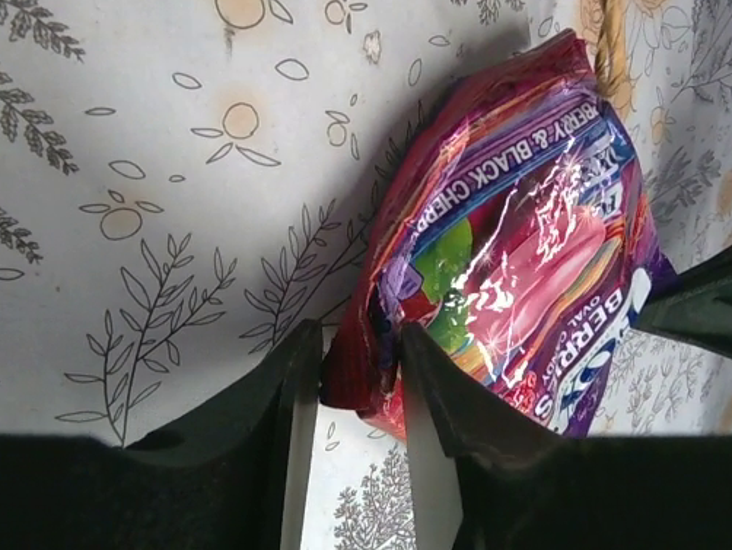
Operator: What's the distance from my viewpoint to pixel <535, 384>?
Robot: It's about 18.1 centimetres away.
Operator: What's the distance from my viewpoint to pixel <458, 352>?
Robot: It's about 15.7 centimetres away.
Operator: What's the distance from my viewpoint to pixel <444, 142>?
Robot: It's about 14.4 centimetres away.
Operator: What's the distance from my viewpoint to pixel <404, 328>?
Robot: It's about 13.6 centimetres away.
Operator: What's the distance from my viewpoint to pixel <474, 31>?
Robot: It's about 16.3 centimetres away.
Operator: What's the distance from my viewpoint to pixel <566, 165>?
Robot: It's about 16.2 centimetres away.
